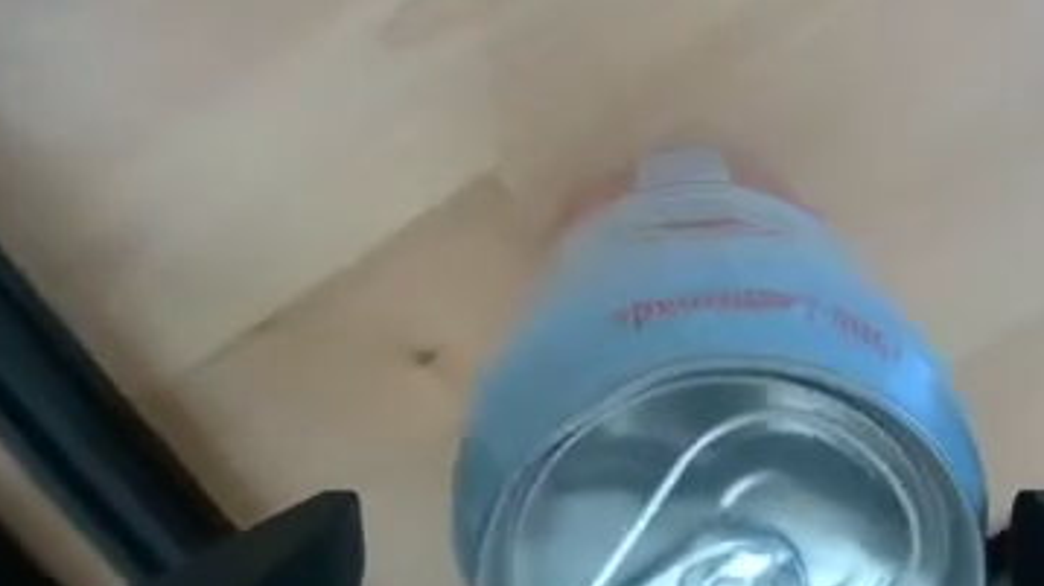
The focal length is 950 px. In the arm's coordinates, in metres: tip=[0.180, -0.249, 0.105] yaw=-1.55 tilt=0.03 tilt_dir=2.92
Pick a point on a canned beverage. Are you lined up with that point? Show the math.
Canned beverage: at (718, 491)
Spot straight below the gripper: (675, 529)
Error right in the picture ≈ 0.004 m
Error up in the picture ≈ 0.006 m
Picture right, in the arm's axes = (cos(yaw), sin(yaw)) = (cos(-1.55), sin(-1.55)) = (0.021, -1.000)
Picture up, in the arm's axes = (-sin(yaw), cos(yaw)) = (1.000, 0.021)
Move = error right * picture right + error up * picture up = 0.004 * (0.021, -1.000) + 0.006 * (1.000, 0.021) = (0.006, -0.004) m
Target = tip + move = (0.180, -0.249) + (0.006, -0.004) = (0.186, -0.253) m
Length of the move = sqrt(0.006^2 + (-0.004)^2) = 0.007 m
Lined up (within 0.02 m)? 0.007 < 0.02, so yes
